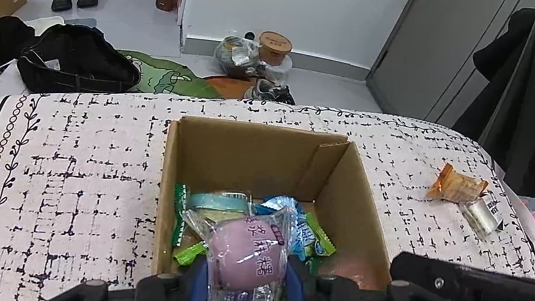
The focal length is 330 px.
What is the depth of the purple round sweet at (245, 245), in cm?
15.6
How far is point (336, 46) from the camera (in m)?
1.39
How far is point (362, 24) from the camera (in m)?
1.30
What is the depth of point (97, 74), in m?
0.89
